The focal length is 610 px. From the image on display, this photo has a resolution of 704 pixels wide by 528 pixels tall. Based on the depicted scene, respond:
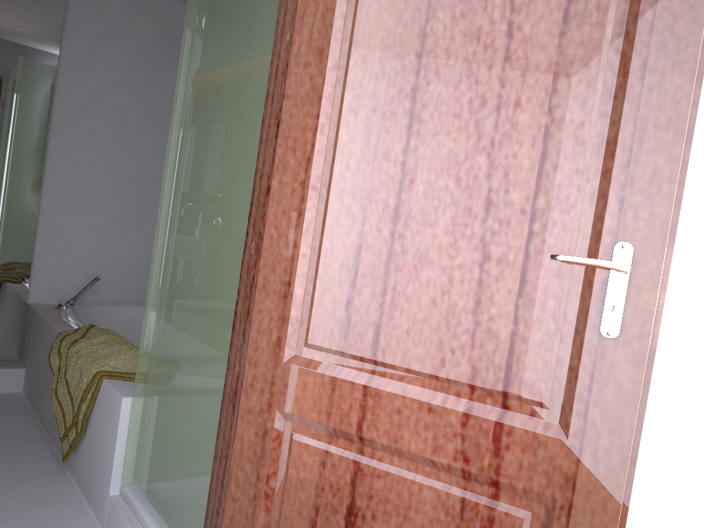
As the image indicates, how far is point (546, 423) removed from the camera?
914 mm

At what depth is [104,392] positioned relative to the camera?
7.00ft

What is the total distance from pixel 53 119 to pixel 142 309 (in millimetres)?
1164

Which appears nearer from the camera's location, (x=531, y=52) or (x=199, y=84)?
(x=531, y=52)

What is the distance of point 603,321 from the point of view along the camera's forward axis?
87cm

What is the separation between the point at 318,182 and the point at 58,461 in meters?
2.01

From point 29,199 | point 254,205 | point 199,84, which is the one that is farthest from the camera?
point 29,199

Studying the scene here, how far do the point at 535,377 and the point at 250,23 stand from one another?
1209mm

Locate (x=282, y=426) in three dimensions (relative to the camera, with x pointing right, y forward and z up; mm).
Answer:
(-129, 1131, -302)

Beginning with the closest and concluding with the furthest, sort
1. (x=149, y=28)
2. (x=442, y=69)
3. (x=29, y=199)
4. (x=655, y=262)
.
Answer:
(x=655, y=262) < (x=442, y=69) < (x=29, y=199) < (x=149, y=28)

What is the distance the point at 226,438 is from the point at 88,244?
8.74ft

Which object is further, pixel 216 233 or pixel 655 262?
pixel 216 233

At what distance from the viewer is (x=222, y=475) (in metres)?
1.24

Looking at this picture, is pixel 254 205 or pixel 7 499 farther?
pixel 7 499

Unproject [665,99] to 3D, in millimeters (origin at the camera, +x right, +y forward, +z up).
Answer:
(435, 848, 229)

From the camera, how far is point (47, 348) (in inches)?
113

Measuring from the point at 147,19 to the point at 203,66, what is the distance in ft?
6.70

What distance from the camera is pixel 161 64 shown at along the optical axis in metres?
3.66

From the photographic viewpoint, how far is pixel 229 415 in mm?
1237

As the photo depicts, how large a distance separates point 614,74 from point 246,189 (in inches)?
36.9

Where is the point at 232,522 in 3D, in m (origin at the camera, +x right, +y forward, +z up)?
(-0.23, 1.17, -0.50)

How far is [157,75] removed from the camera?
3.65 metres

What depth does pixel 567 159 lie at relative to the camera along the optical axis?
2.99 feet
